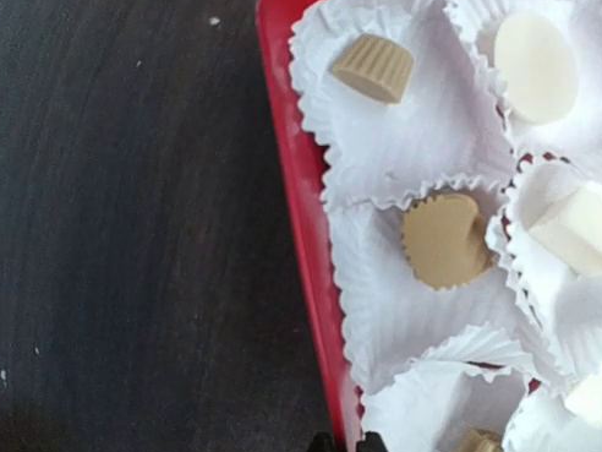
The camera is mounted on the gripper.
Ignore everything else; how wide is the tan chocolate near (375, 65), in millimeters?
Around 21 millimeters
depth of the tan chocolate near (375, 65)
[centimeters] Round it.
Around 12 centimeters
